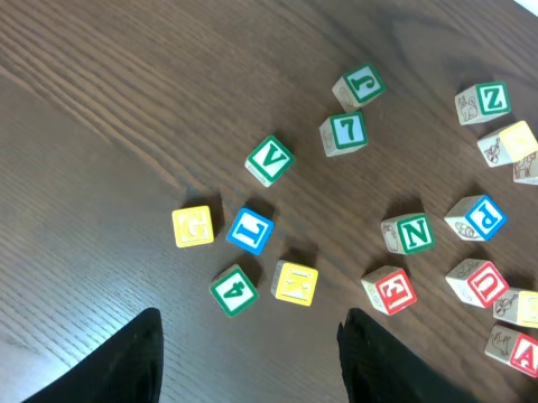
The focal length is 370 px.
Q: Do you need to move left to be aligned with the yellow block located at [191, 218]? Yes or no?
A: yes
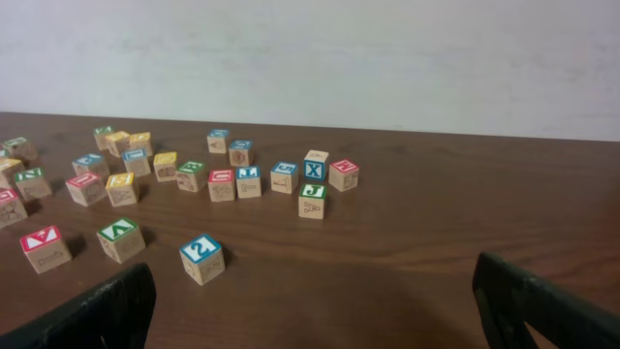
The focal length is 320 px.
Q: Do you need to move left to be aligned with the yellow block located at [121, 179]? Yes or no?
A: yes
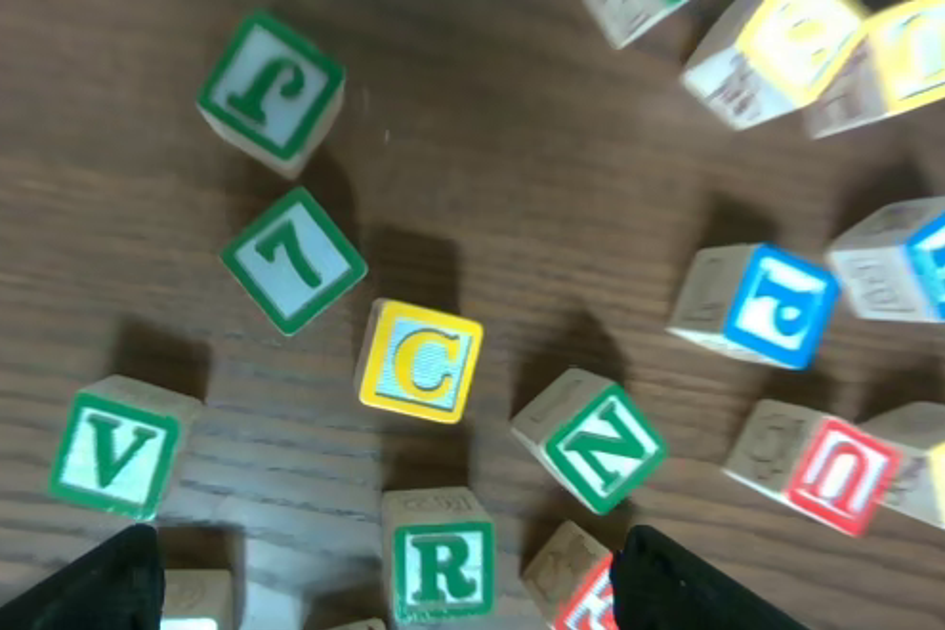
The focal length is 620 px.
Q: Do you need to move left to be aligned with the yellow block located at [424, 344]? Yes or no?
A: no
